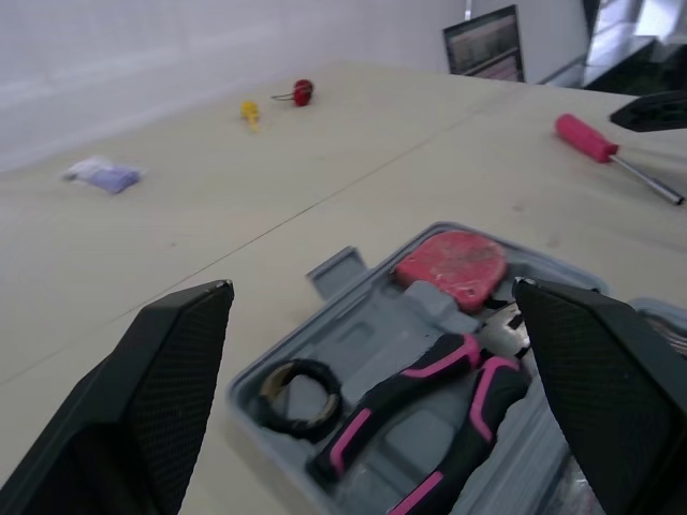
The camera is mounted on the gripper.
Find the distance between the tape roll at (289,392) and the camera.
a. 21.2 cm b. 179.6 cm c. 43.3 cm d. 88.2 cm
a
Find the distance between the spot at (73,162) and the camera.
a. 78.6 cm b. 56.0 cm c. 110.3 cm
b
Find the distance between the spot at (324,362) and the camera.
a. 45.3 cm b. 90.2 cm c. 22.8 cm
c
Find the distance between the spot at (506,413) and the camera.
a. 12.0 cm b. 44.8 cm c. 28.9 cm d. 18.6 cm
d
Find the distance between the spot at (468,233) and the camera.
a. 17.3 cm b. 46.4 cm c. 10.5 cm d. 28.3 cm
d
